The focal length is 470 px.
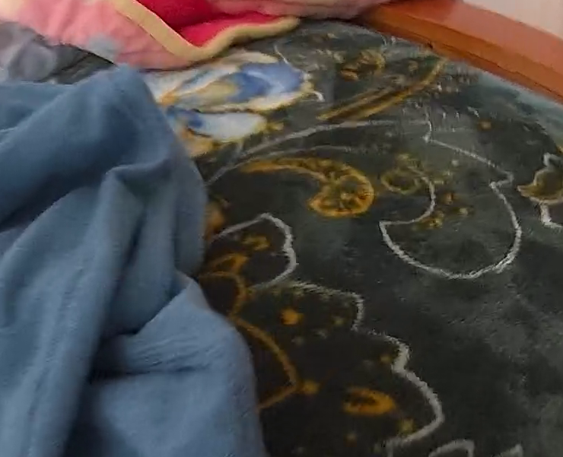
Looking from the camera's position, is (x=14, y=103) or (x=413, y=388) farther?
(x=14, y=103)

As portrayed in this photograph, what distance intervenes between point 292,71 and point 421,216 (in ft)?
0.57

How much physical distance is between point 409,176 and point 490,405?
0.12m

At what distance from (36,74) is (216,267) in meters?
0.35

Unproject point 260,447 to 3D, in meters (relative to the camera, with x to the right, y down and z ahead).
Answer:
(-0.003, 0.049, 0.097)

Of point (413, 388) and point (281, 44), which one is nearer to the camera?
point (413, 388)

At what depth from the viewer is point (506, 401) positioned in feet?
0.43

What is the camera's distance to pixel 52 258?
0.14 meters

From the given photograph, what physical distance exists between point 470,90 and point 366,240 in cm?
17.3

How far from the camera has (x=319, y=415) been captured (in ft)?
0.44

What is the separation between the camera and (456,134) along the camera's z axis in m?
0.25

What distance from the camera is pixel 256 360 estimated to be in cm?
15.2

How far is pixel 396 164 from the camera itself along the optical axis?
8.97 inches

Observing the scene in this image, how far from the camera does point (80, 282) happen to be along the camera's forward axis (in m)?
0.12

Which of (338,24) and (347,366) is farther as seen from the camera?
(338,24)

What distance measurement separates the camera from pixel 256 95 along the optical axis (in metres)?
0.30

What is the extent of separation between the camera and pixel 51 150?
0.15 meters

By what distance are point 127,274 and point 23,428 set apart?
5.4 cm

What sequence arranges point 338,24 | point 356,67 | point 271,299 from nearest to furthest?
1. point 271,299
2. point 356,67
3. point 338,24

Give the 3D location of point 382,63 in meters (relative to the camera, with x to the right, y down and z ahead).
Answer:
(0.080, -0.125, 0.333)

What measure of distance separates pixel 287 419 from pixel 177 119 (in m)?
0.21

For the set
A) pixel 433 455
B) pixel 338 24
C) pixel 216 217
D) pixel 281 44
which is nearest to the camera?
pixel 433 455

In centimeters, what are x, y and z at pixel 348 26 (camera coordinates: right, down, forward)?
(7.1, -19.0, 41.1)
